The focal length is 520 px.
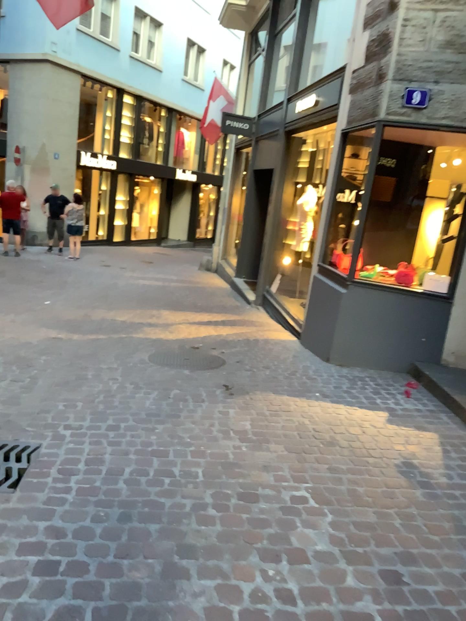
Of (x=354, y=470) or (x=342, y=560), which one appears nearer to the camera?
(x=342, y=560)

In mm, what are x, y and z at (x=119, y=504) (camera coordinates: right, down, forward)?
(-476, 844, 2176)

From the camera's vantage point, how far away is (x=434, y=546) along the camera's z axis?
2.11 metres

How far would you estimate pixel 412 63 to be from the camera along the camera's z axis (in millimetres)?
4438

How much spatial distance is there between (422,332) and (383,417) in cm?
141

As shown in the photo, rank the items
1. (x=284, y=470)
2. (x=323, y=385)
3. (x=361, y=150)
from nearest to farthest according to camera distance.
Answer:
(x=284, y=470) → (x=323, y=385) → (x=361, y=150)

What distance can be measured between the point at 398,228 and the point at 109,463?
337 centimetres

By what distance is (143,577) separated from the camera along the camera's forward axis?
1745 millimetres

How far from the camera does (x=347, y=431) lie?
3250 millimetres

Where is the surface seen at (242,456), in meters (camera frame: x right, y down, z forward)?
(0.06, 0.81, 2.76)

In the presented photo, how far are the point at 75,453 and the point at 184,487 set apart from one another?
0.63 metres

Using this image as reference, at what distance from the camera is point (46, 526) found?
1.98 meters

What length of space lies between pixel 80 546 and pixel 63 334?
3297 millimetres

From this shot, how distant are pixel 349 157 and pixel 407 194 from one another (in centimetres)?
71

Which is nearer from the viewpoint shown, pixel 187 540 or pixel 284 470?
pixel 187 540

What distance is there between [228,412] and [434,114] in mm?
3019

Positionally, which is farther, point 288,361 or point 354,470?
point 288,361

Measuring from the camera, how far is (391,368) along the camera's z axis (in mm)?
4805

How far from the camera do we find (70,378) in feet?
12.4

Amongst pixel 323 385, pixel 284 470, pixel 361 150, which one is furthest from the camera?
pixel 361 150

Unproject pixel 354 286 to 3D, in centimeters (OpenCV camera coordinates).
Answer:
(115, -16, 488)

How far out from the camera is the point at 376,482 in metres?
2.61

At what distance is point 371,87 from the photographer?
4.76 m
